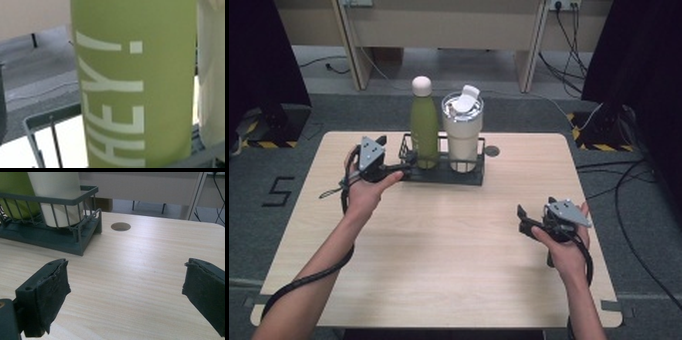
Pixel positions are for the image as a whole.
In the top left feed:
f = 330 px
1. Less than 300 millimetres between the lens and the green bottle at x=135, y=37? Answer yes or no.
Yes.
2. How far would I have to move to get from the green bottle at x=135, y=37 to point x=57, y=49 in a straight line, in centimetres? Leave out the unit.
204.6
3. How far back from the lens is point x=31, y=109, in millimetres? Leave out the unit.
1599
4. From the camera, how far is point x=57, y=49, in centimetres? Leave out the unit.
216.0
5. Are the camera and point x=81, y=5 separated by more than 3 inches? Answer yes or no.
Yes.
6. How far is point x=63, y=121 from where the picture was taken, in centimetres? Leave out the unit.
41.8
